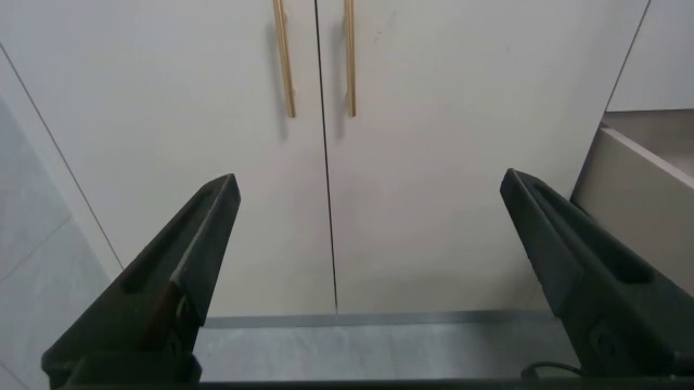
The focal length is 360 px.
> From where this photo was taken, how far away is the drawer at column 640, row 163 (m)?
about 0.457m
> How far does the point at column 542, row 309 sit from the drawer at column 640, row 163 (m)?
about 0.410m
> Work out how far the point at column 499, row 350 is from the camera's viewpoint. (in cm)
about 79.9cm
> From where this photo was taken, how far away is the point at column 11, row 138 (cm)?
about 47.4cm
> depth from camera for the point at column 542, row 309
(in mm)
about 748mm
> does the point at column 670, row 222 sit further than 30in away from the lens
no
